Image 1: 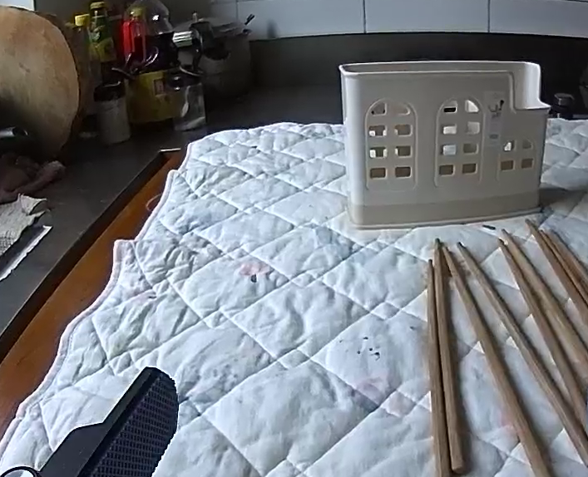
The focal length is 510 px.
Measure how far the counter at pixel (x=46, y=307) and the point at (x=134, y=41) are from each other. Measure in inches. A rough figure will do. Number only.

26

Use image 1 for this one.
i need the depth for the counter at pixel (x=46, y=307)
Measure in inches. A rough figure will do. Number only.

17

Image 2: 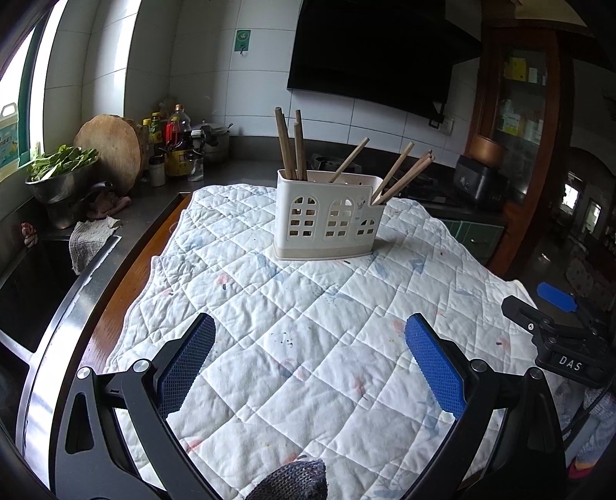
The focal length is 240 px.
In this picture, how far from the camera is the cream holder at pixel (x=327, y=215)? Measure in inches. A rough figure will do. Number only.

15

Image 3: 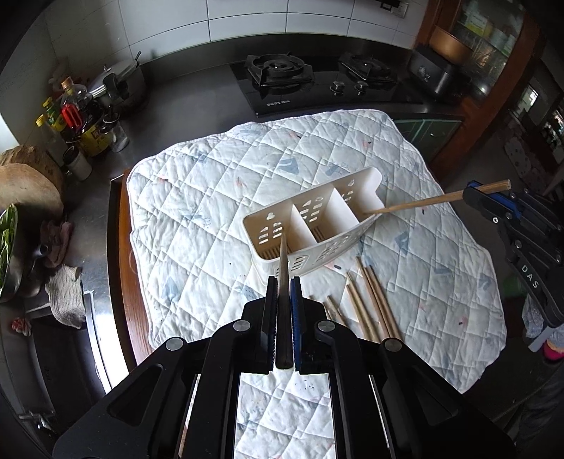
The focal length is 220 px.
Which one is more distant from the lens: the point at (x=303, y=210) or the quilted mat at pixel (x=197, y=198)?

quilted mat at pixel (x=197, y=198)

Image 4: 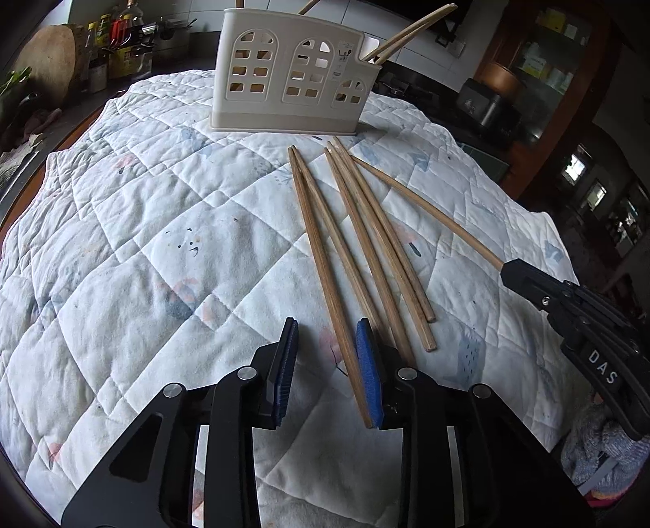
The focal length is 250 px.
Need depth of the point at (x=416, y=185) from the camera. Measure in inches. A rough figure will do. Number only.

11

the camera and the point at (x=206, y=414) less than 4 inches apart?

yep

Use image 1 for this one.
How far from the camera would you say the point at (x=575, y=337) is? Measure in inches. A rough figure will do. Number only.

11

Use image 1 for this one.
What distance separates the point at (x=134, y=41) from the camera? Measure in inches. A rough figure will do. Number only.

36

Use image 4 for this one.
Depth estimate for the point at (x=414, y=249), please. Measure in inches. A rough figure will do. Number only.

8

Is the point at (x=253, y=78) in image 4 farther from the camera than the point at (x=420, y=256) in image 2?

nope

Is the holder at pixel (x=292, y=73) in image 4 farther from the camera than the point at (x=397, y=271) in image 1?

nope

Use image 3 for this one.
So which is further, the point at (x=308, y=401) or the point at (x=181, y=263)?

point at (x=181, y=263)

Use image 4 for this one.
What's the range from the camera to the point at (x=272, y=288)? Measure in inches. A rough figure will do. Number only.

6

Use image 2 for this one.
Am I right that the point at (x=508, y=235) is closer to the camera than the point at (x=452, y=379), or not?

nope

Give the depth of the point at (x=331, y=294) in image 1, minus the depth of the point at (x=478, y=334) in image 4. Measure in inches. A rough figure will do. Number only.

9

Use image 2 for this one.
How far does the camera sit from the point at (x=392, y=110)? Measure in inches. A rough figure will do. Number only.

44

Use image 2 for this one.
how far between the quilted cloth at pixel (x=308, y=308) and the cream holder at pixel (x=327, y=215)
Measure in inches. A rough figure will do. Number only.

6

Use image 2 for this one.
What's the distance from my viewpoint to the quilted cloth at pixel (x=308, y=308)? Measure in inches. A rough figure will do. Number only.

13

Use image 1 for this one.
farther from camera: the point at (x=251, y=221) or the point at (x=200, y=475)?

point at (x=251, y=221)

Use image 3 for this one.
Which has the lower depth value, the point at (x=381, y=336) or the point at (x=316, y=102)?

point at (x=381, y=336)

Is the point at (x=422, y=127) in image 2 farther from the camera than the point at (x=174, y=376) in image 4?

yep

